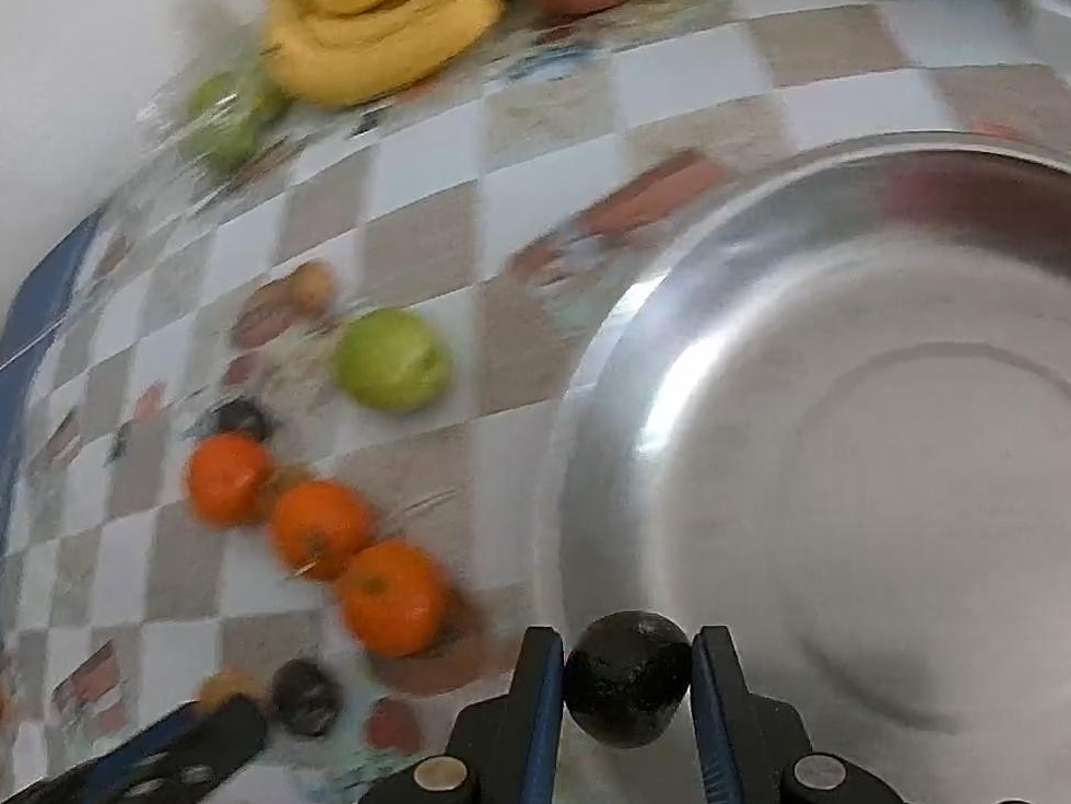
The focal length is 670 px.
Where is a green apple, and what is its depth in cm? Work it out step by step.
Pixel: (388, 362)
Edges: (373, 407), (416, 314)
Size in the image = √((416 - 373)² + (407 - 314)²) = 102 px
Real size ≈ 3.6 cm
Distance from the camera = focal length × real size / size in the image = 670 × 3.6 / 102 = 23.6 cm
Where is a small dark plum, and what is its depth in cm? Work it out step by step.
Pixel: (624, 683)
Edges: (575, 646), (676, 705)
Size in the image = √((676 - 575)² + (705 - 646)²) = 117 px
Real size ≈ 2.1 cm
Distance from the camera = focal length × real size / size in the image = 670 × 2.1 / 117 = 12.0 cm
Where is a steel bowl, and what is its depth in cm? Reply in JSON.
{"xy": [940, 417], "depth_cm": 18.3}
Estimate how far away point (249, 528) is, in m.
0.260
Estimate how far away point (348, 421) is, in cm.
25.9
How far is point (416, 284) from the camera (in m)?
0.270
